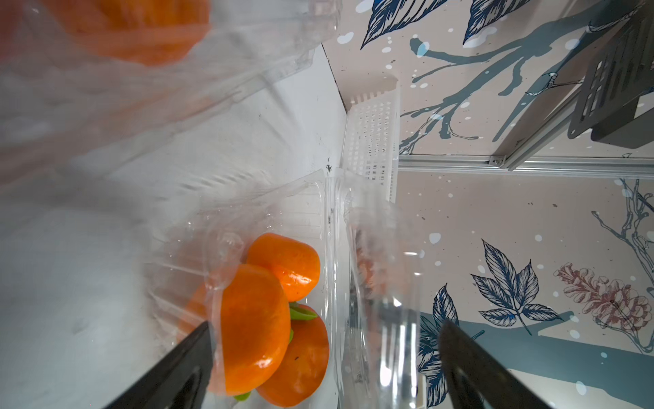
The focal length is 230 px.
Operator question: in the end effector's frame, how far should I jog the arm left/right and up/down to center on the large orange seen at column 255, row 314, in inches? 1.5 inches to the left and 0.9 inches down
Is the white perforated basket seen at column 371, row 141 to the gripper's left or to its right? right
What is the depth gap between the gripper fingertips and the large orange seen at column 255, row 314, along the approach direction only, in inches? approximately 0.9 inches
